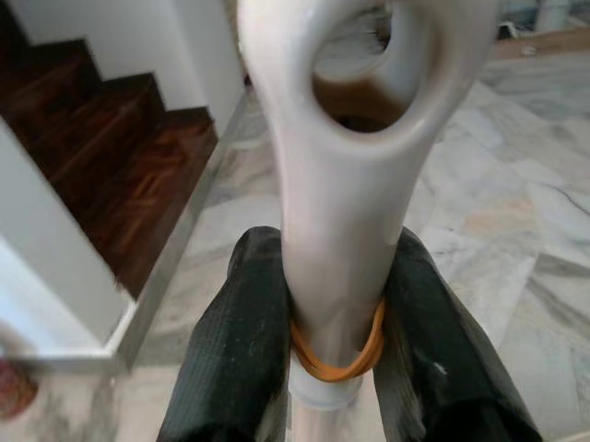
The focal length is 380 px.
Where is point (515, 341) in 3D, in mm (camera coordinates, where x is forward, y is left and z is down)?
(857, -497, 274)

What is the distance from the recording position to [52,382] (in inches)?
38.64

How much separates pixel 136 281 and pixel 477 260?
938 mm

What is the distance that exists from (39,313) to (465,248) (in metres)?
1.089

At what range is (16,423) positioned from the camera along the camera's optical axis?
0.915 meters

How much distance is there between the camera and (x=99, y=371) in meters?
0.967

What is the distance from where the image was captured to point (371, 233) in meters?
0.061

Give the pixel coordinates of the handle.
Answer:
(336,211)

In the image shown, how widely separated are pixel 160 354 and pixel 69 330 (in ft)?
0.752

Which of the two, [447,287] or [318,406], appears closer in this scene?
[447,287]

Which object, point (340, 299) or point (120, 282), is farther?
point (120, 282)

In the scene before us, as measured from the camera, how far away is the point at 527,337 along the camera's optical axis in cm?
85.9

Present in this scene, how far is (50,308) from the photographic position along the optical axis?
2.692 ft

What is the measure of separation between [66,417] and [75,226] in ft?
1.528

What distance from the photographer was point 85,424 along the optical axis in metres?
0.883

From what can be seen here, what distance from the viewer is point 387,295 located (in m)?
0.071

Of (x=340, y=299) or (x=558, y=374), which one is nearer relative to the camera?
(x=340, y=299)

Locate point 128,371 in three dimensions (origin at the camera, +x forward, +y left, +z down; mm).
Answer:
(965, 438, 387)
